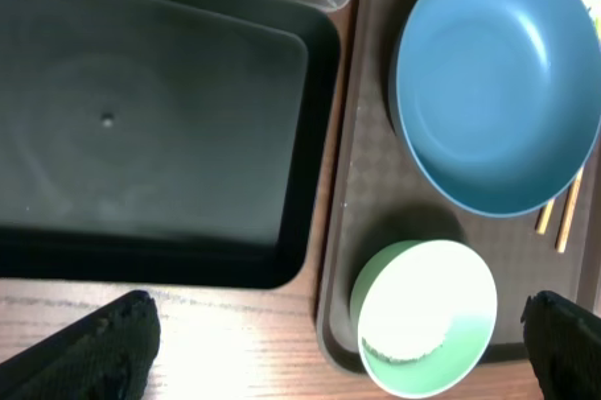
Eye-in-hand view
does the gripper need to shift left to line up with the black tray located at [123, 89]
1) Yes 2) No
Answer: 1) Yes
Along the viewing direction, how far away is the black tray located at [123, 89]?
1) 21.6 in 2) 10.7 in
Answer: 2) 10.7 in
